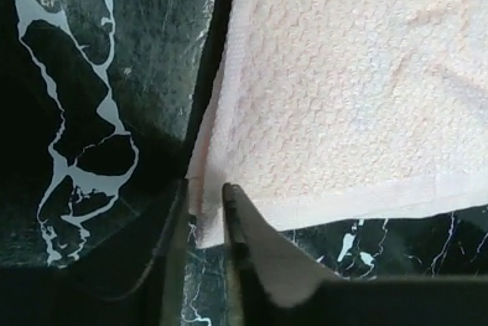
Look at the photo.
Q1. Tell me how much farther the gripper must advance to line up with the towel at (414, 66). (in centimetres) Answer in a sentence.
A1. The axial distance from the jaws to the towel is 5.5 cm.

Q2. Should the TCP slide left or right to align with the towel? Answer in a sentence.
A2. The side of the gripper that the towel is on is the right.

